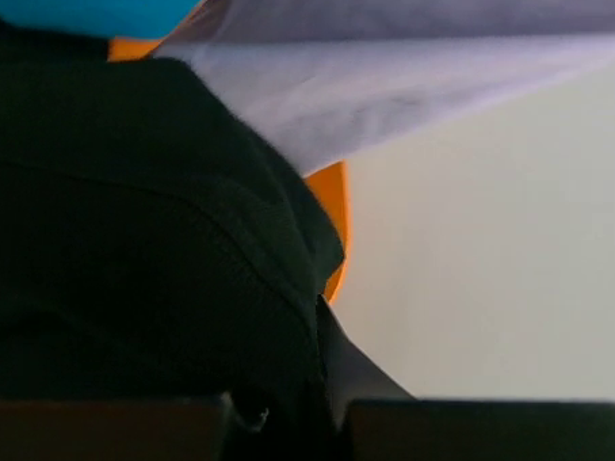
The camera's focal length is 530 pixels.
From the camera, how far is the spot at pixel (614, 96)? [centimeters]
54.4
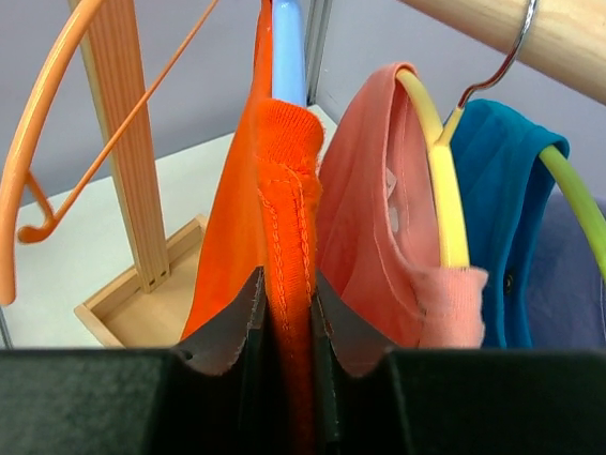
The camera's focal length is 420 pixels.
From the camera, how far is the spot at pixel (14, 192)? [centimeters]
22.1
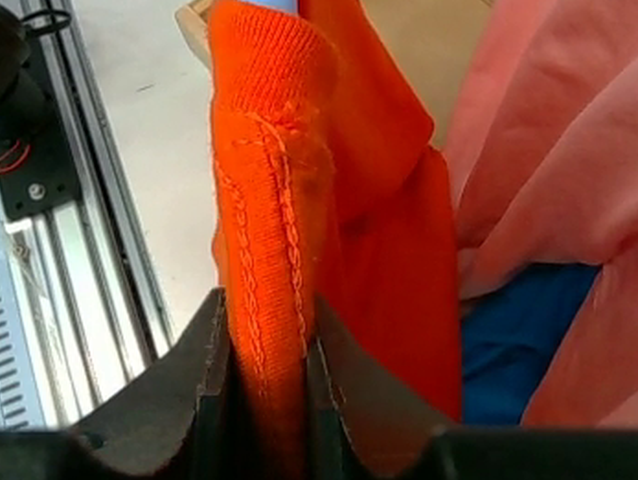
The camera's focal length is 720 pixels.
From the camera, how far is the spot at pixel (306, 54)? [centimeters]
12.1
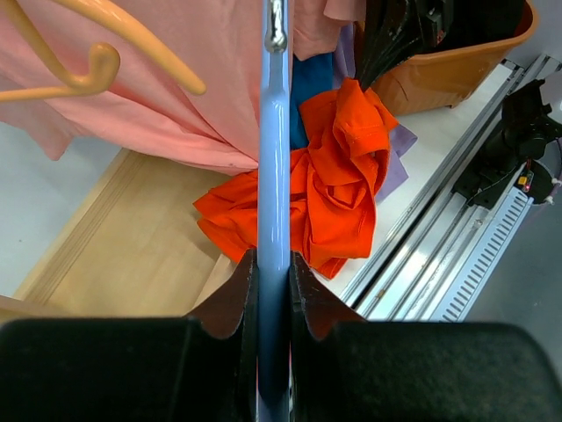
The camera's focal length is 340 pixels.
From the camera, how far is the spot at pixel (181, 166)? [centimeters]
57.5
